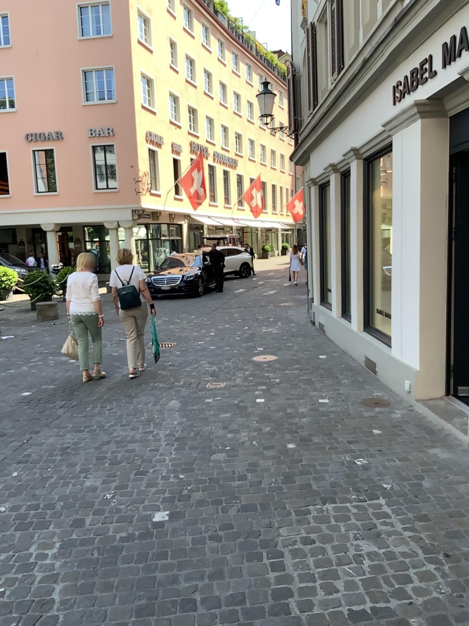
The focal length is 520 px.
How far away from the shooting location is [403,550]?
261cm

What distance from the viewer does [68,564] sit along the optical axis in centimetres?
269

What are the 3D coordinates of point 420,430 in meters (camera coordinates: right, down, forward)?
(1.46, 0.94, 4.14)

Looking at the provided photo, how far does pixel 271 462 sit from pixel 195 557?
1.19 meters

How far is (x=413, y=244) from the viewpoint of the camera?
4.75 meters

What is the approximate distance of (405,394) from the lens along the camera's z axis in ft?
16.4

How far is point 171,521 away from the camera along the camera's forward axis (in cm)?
304

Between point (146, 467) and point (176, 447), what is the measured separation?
0.39 meters

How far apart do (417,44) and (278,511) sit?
378 centimetres

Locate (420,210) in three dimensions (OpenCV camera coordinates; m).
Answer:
(1.62, -0.89, 4.60)

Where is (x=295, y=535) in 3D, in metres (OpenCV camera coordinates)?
(0.32, 1.20, 2.80)

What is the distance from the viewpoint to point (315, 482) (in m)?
3.40

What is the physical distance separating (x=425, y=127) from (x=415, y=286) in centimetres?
137

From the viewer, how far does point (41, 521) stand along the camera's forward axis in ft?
10.3

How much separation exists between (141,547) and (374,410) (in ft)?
8.48

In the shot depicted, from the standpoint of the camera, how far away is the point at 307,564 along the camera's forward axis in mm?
2549

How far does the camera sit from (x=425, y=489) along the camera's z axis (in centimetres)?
320
